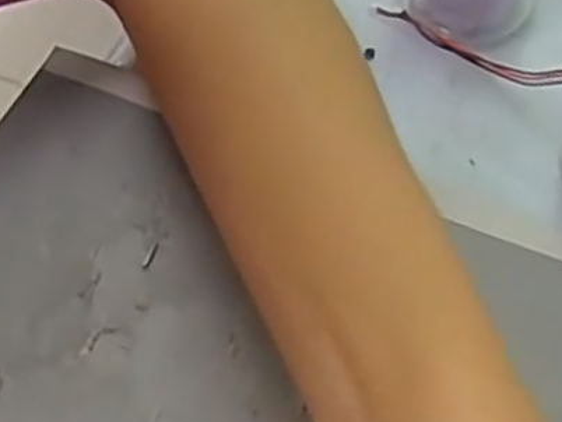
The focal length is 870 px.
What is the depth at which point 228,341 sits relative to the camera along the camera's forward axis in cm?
30.0

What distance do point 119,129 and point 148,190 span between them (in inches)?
1.17

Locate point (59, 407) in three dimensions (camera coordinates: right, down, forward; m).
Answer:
(-0.067, 0.060, 0.287)

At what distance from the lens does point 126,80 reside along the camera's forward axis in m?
0.351

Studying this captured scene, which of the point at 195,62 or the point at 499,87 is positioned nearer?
the point at 195,62

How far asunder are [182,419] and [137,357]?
27 millimetres

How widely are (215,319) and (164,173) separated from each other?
0.064 meters

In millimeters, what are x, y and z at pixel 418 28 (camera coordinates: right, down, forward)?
(58, -77, 362)

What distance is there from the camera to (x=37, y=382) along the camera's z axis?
0.292 meters

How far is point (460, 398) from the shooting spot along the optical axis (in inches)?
6.46

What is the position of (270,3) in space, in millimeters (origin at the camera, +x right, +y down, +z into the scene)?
(-3, -66, 275)

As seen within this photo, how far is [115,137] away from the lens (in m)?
0.344

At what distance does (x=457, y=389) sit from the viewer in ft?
0.542

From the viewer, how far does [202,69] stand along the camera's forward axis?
0.281 metres

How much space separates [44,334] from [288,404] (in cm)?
8.3

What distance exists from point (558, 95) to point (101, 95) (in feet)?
0.584

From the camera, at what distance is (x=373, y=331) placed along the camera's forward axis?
0.185 m

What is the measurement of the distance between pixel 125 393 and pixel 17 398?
0.033 meters

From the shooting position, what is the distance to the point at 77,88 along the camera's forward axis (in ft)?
1.158
